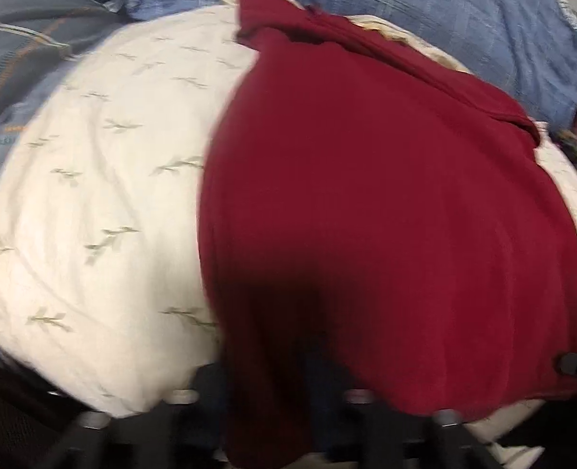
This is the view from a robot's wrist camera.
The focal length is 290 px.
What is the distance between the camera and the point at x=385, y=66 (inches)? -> 10.2 in
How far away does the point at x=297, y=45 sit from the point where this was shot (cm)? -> 24.1 cm
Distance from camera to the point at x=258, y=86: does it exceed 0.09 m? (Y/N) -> Y
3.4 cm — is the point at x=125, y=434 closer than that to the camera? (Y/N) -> N
